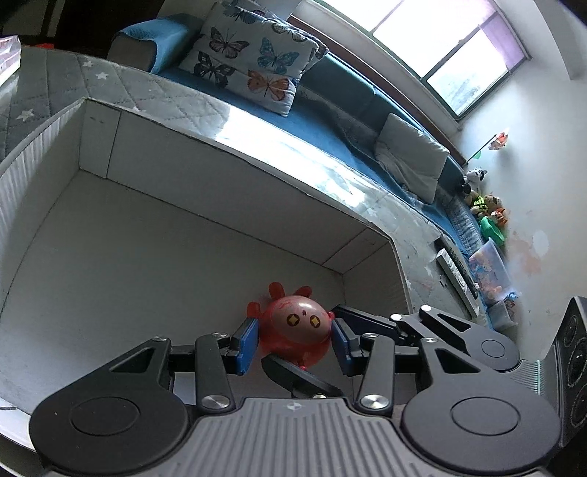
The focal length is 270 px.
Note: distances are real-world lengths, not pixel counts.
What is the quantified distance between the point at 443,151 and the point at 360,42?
112.5 centimetres

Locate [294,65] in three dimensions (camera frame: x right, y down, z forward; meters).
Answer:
(-0.007, -0.952, 1.125)

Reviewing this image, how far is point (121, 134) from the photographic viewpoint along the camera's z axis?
14.0 centimetres

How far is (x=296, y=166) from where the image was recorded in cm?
35.4

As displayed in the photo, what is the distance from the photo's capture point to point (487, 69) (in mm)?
1735

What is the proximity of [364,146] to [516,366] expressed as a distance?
172.3 centimetres

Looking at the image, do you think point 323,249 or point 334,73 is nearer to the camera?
point 323,249

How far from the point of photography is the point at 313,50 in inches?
42.84

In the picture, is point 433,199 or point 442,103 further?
point 442,103

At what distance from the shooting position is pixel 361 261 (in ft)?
0.847

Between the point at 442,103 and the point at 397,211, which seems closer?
the point at 397,211

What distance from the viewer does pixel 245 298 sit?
0.648 feet

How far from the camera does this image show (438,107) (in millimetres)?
2078

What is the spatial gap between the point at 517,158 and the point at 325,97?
5.635 ft

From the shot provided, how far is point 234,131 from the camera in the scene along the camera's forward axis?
0.319 metres

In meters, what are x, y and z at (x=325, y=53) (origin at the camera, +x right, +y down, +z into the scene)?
(0.157, -1.089, 1.160)

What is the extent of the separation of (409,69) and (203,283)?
2670 mm

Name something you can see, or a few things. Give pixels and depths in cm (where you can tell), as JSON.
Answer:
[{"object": "red toy", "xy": [293, 330], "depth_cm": 13.6}, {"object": "shiny quilted desk cover", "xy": [293, 154], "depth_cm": 36.8}, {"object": "window", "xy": [451, 59]}, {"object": "white box", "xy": [206, 183], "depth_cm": 18.2}]
